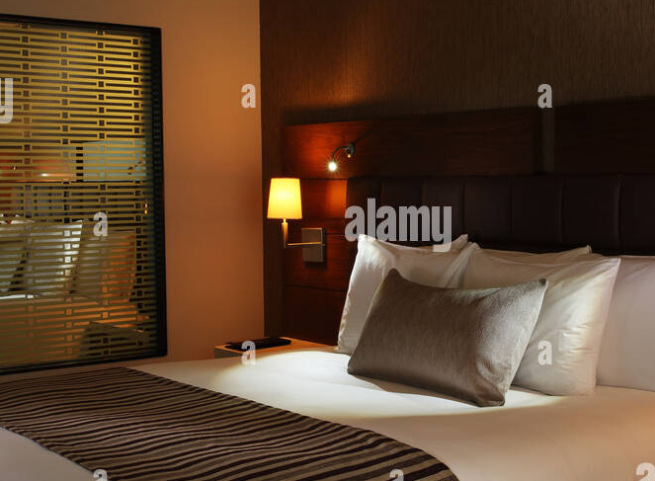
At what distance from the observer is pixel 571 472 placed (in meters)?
2.51

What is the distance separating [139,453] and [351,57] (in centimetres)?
260

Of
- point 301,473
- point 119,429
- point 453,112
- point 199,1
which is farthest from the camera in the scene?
point 199,1

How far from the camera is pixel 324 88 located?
4.88 m

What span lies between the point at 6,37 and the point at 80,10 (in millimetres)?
356

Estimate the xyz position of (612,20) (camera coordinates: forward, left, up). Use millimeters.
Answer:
(3596, -969, 750)

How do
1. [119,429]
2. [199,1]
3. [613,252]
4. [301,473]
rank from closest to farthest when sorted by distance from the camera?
[301,473] < [119,429] < [613,252] < [199,1]

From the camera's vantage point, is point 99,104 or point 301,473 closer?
point 301,473

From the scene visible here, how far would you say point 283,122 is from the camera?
17.0 feet

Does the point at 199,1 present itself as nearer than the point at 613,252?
No

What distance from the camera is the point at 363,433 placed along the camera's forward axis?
2618mm

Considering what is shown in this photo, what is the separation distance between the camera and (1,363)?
4596mm

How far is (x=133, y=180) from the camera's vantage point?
4967mm

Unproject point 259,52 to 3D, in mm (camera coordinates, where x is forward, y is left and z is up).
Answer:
(5301, 331, 921)

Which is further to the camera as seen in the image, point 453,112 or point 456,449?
point 453,112

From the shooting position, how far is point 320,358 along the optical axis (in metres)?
3.89

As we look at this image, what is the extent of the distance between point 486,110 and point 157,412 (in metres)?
1.78

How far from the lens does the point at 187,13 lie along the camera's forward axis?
5052 millimetres

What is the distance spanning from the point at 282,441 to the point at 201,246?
2.64 meters

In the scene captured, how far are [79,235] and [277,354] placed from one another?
1.25 metres

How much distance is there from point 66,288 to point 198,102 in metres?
1.07

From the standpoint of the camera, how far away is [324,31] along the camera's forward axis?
16.0 ft

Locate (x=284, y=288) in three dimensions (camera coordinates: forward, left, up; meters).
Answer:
(5.03, 0.20, -0.23)
